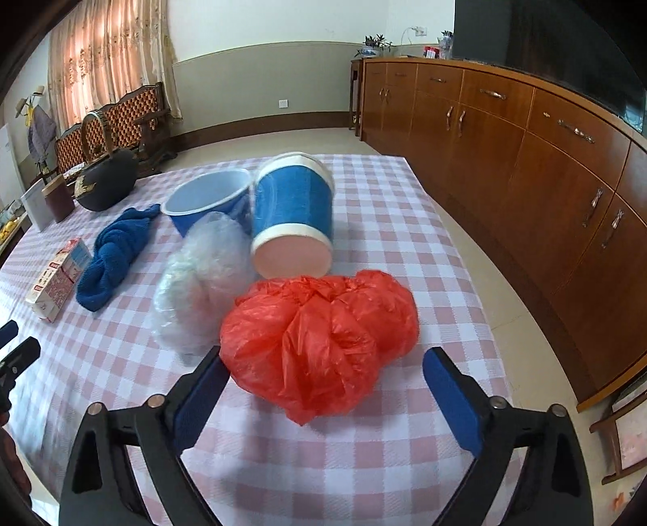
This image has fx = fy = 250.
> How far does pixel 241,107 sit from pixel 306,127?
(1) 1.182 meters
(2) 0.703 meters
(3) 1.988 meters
2
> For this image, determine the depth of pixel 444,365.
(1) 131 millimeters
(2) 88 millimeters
2
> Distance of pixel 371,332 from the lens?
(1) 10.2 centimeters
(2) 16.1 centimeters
1
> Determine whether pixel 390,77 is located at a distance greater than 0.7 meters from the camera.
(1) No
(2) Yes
2
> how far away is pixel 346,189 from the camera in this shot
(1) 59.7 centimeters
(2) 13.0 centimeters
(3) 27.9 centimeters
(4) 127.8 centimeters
3
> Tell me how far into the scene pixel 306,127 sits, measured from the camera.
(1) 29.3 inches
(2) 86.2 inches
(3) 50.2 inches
2
